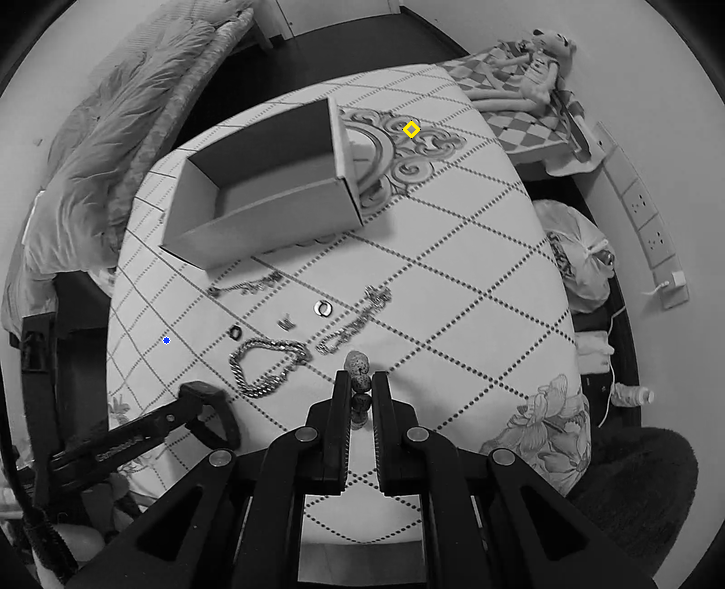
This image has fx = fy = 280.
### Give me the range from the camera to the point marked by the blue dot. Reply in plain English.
Looking through the camera, the point marked by the blue dot is about 0.257 m away.

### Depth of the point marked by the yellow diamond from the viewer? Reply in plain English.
From the lens, the point marked by the yellow diamond is about 0.258 m away.

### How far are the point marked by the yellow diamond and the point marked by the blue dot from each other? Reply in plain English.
Between the point marked by the yellow diamond and the point marked by the blue dot, the distance is 0.358 m.

